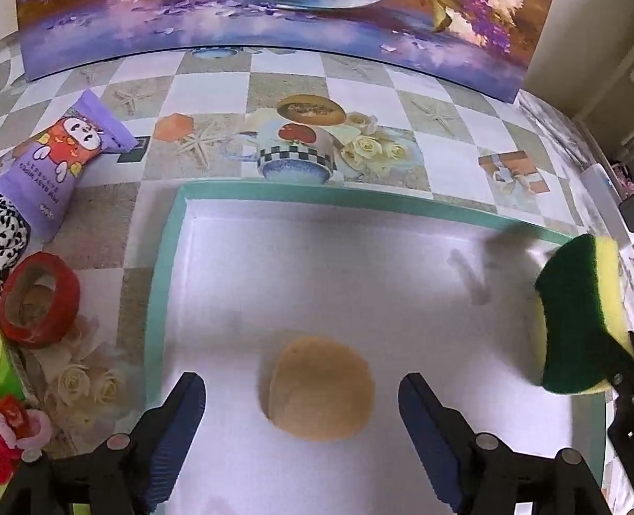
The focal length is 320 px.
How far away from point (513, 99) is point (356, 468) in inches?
17.07

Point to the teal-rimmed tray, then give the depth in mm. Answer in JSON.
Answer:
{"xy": [165, 269], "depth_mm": 133}

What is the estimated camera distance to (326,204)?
175 mm

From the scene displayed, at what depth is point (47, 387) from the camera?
11.8 centimetres

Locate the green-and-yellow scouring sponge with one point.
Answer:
(578, 321)

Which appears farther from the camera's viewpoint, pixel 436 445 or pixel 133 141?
pixel 133 141

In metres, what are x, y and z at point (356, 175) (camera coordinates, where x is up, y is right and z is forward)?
(0.055, 0.027, 0.211)

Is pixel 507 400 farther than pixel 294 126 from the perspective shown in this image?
No

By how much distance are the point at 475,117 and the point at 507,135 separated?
43mm

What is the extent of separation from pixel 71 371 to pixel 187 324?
7.4 cm

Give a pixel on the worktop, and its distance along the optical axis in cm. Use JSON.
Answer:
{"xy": [353, 87], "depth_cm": 25.7}

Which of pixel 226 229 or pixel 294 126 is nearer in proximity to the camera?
pixel 226 229

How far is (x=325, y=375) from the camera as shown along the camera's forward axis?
0.450ft

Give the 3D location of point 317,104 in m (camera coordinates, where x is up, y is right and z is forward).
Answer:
(0.123, 0.001, 0.237)

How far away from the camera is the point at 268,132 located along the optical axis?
214 mm

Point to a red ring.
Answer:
(37, 303)

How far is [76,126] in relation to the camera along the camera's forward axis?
5.90 inches

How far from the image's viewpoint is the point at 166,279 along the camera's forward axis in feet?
0.435

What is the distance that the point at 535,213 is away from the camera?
0.246m

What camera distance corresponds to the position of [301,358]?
139 mm

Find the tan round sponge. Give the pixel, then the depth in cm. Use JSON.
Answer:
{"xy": [320, 388], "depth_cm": 13.4}

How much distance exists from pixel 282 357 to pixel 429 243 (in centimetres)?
11.8
